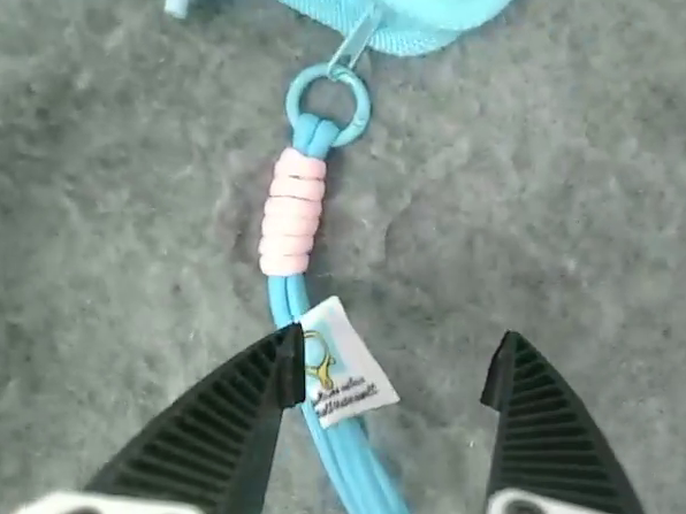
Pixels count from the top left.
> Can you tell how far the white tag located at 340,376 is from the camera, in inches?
5.3 inches.
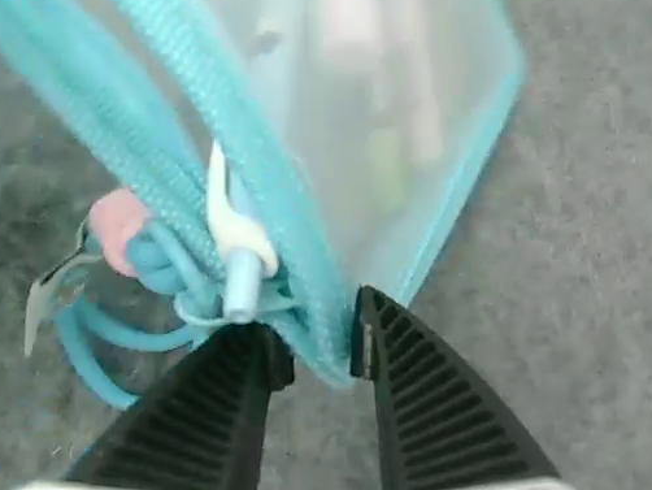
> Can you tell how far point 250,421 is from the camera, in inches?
3.9 inches.
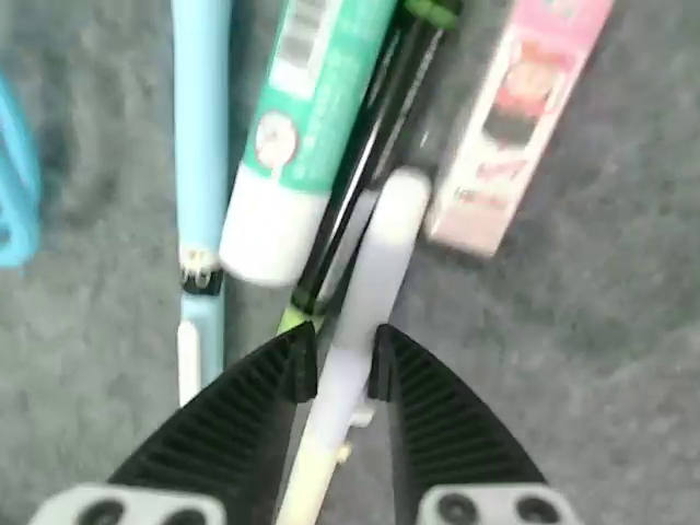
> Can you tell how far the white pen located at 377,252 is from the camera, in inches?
4.4 inches.
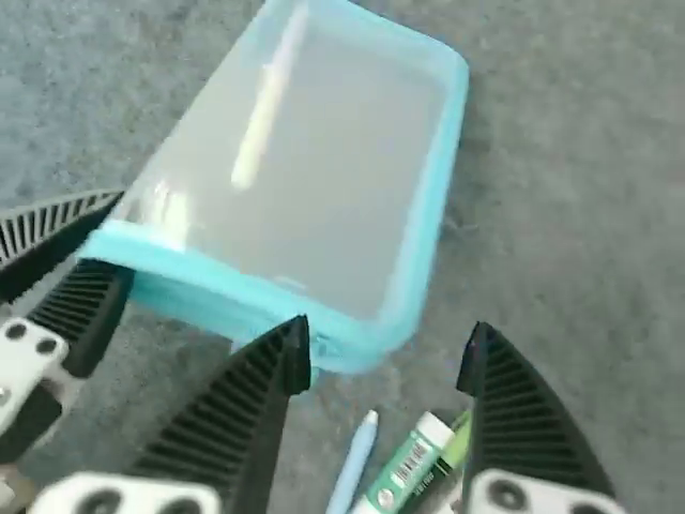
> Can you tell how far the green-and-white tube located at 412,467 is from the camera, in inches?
10.5 inches.
